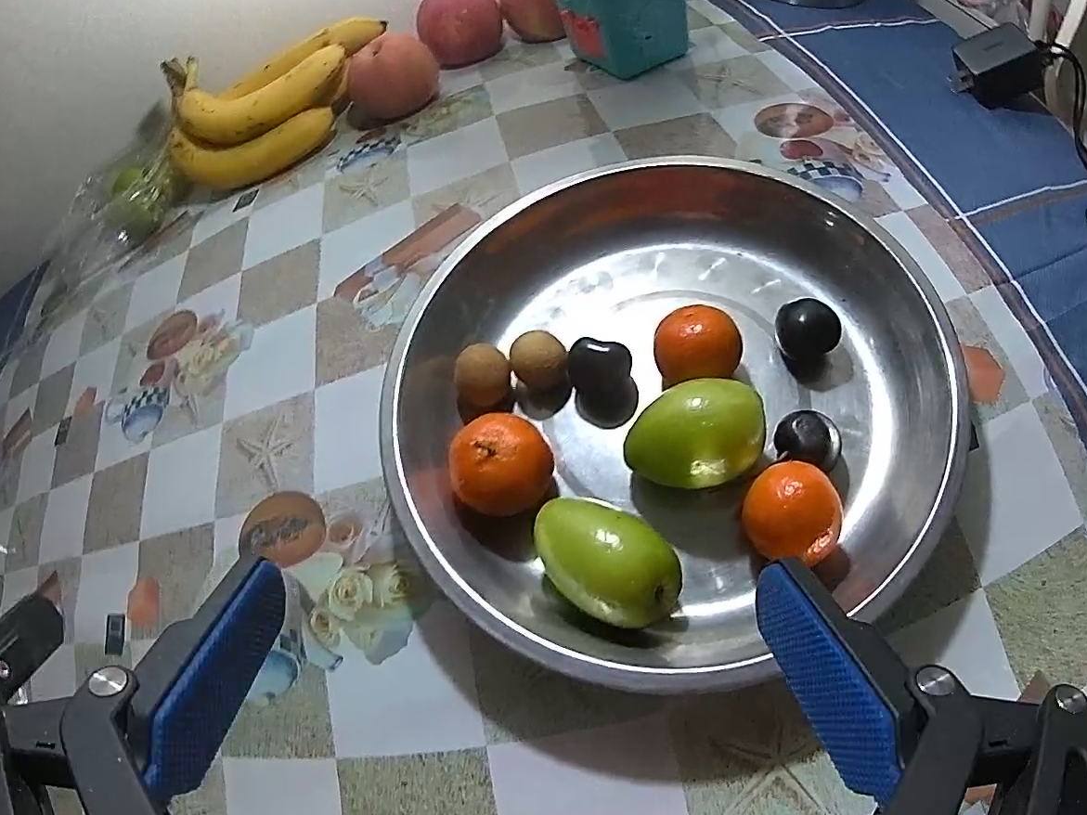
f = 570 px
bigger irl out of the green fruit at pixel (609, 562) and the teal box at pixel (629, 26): the teal box
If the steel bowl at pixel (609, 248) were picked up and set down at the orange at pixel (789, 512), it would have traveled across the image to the right.
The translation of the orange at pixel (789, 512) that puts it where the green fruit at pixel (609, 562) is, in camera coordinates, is 6 cm to the left, 2 cm down and 1 cm forward.
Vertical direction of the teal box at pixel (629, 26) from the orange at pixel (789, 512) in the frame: up
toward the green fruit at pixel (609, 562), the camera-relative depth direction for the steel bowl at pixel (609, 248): closer
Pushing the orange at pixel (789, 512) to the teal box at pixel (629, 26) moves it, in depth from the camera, farther
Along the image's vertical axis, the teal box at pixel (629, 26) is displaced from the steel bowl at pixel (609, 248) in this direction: up.
